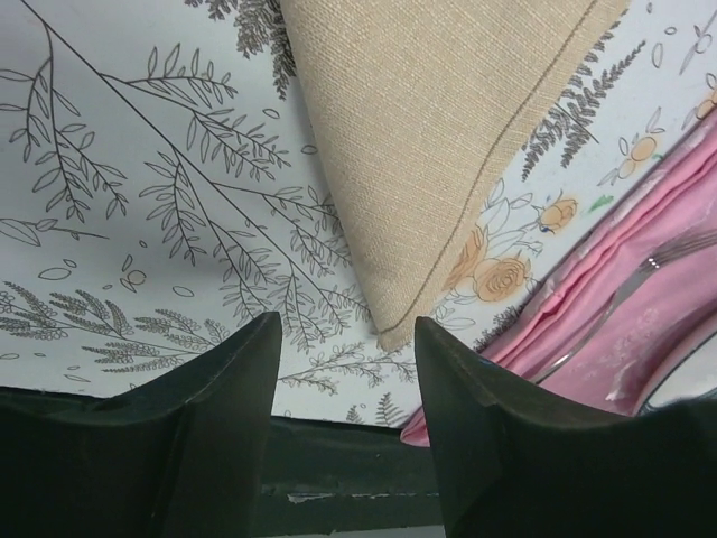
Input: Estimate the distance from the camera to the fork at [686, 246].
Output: From where the picture was taken, the fork at [686, 246] is about 23.3 centimeters away.
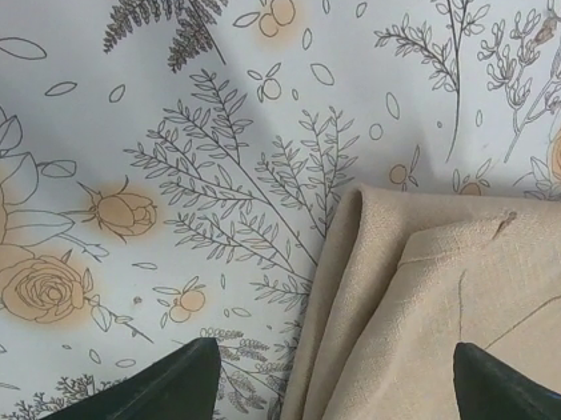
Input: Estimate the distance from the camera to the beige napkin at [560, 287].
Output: From where the picture was taken, the beige napkin at [560, 287] is about 28.4 centimeters away.
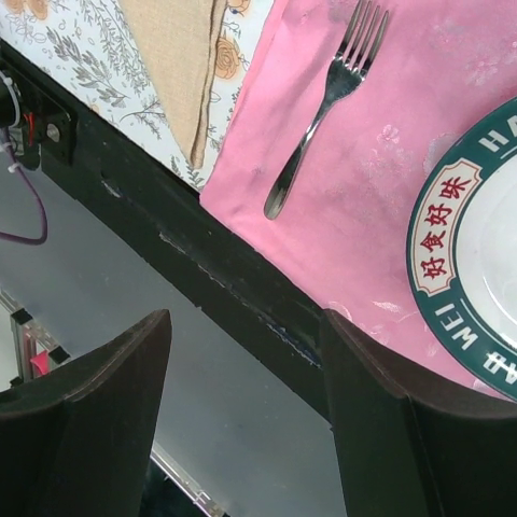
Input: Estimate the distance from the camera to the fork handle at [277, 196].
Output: From where the picture was taken, the fork handle at [277, 196] is about 32.0 centimeters away.
